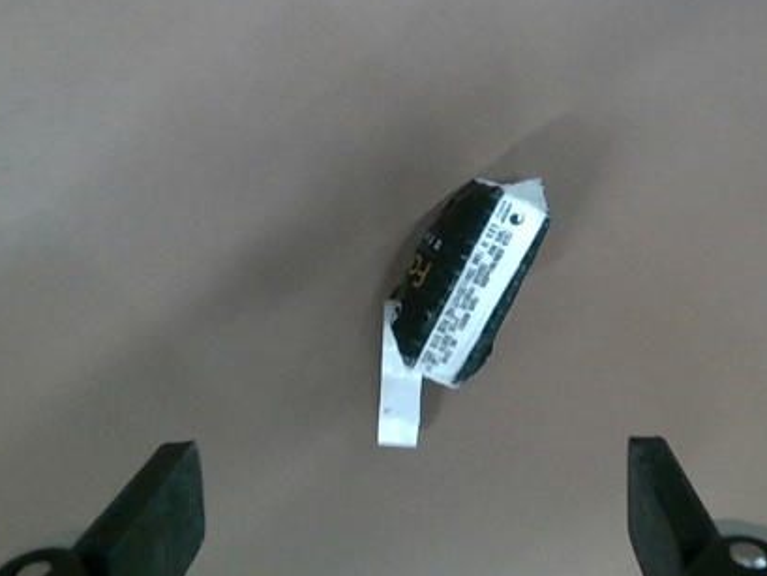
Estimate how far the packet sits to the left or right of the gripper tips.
right 1.3 cm
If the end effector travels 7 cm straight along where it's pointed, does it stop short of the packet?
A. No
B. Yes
B
